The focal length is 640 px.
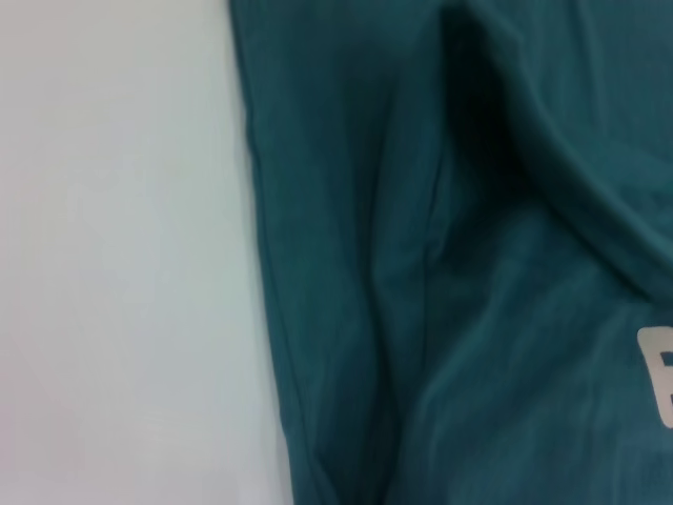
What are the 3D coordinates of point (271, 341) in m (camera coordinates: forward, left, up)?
(0.228, 0.021, -0.030)

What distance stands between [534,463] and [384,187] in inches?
4.90

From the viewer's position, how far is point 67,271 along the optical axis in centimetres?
20.1

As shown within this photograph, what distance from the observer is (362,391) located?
238 millimetres

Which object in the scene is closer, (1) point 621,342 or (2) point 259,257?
(2) point 259,257

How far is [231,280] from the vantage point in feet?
0.740

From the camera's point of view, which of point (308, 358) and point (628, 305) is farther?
point (628, 305)

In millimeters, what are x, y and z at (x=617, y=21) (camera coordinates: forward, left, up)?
(383, -171, 139)

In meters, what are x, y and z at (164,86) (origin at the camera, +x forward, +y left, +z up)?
(0.233, 0.060, 0.061)

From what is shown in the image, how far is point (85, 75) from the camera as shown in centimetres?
22.0

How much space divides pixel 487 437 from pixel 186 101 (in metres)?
0.168

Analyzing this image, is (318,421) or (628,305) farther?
(628,305)

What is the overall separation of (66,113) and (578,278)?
22.6cm

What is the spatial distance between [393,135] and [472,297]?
75 millimetres

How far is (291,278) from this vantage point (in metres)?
0.237

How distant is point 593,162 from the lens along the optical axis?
33.0cm

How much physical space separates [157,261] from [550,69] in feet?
0.767

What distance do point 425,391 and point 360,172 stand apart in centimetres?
9.2

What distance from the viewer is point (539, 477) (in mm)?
255

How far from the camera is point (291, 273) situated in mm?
237

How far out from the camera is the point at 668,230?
33.5cm
